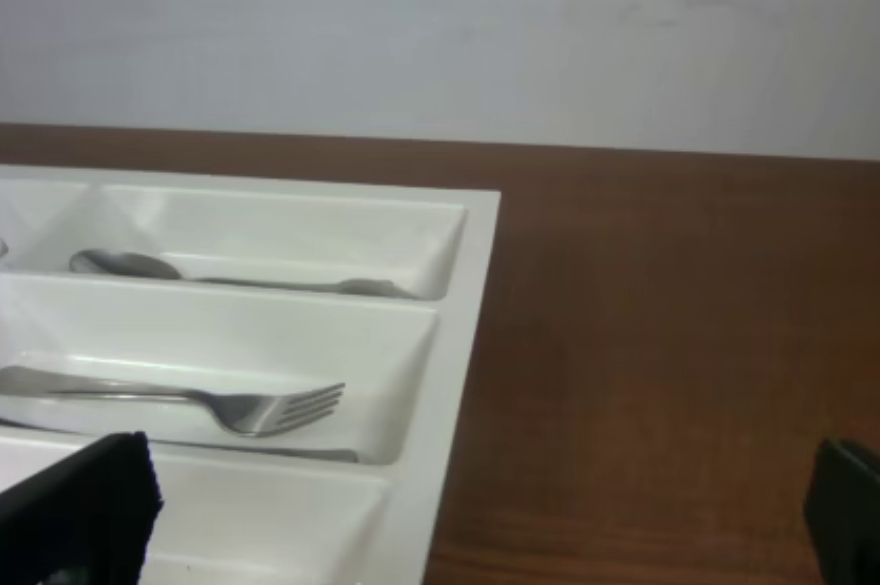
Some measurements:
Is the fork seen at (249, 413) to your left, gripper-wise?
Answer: yes
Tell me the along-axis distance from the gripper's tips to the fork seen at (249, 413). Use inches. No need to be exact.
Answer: Around 7in to go.
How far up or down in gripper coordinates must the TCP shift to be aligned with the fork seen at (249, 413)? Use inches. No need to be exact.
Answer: The gripper should go 6in down.
